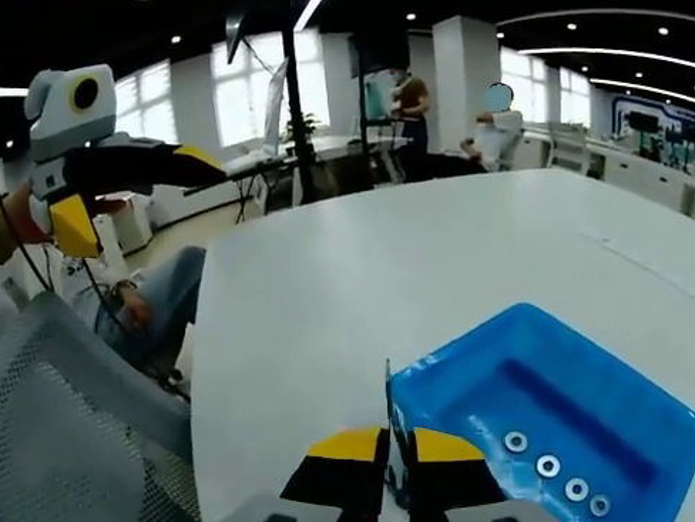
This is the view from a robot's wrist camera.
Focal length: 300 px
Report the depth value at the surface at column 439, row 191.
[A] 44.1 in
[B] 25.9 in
B
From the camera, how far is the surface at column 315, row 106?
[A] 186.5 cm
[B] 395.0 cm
B
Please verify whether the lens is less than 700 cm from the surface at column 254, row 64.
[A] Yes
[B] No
A
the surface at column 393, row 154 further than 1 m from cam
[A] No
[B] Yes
B
